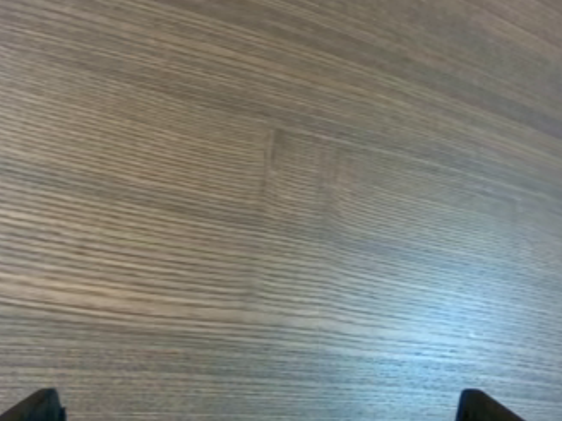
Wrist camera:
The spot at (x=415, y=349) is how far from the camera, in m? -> About 0.293 m from the camera.
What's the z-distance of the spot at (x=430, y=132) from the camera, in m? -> Estimated at 0.317 m.
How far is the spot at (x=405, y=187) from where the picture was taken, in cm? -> Depth: 30.3 cm.
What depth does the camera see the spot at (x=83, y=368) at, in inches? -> Approximately 8.4 in.
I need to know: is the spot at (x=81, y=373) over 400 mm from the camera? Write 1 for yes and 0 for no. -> 0
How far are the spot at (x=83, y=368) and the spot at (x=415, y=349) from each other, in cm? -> Close to 16.8 cm.
